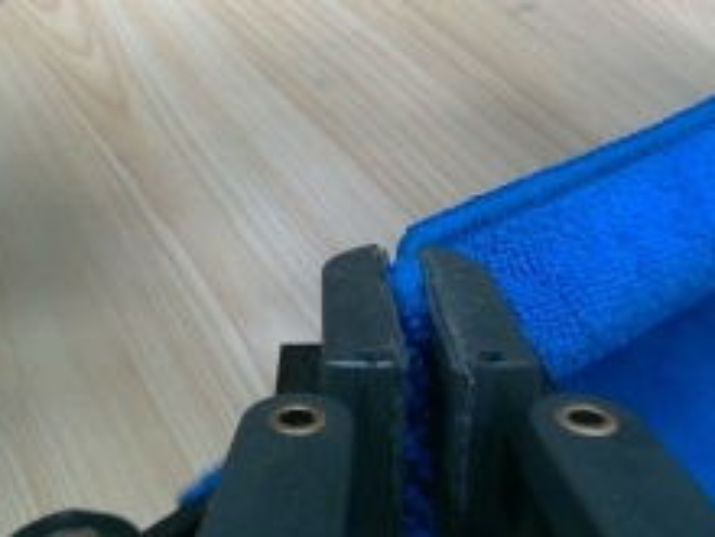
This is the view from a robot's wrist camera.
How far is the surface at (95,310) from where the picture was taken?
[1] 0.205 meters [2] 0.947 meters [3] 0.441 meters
1
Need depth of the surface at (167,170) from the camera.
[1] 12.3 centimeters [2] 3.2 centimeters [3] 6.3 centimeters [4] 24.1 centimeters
4
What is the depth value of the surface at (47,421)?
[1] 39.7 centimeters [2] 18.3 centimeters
2
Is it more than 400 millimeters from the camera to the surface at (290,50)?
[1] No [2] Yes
1
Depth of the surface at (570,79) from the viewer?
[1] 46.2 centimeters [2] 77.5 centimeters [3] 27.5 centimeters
3
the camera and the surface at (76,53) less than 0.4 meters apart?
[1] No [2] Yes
2
